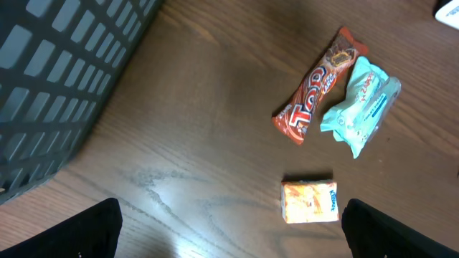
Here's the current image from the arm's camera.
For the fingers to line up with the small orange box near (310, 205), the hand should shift 10.5 centimeters to the right.
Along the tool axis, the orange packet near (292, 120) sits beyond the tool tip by 21.6 centimeters.
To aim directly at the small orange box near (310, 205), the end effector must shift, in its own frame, down.
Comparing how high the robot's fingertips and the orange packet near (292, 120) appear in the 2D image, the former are lower.
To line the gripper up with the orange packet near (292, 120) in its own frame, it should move 8.2 centimeters to the right and 5.5 centimeters down.
